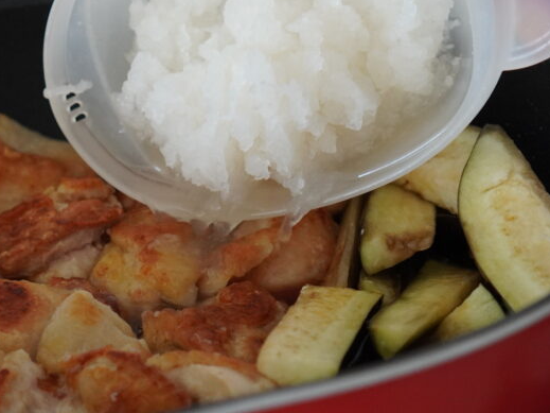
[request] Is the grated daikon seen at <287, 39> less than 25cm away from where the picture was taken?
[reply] No
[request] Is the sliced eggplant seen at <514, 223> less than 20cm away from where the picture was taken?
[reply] No
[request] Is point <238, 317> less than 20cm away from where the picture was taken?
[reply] No
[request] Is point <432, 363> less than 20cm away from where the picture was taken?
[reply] No
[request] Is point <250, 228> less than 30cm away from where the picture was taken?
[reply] No
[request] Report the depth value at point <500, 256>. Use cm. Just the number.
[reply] 45
